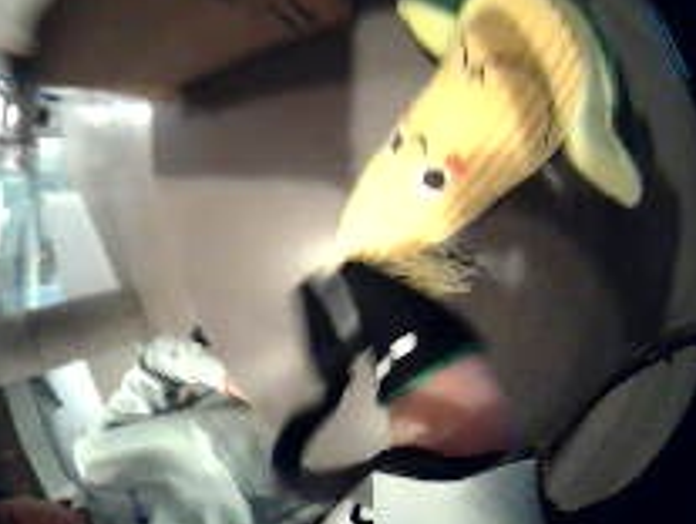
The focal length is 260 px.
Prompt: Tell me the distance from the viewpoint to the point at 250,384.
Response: 26.8 cm.

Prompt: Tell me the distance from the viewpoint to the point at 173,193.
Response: 26.4 cm.

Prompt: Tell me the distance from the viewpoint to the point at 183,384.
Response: 49.8 cm.

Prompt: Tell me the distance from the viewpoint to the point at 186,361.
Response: 45.2 cm.

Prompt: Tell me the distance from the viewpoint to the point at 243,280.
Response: 23.6 cm.

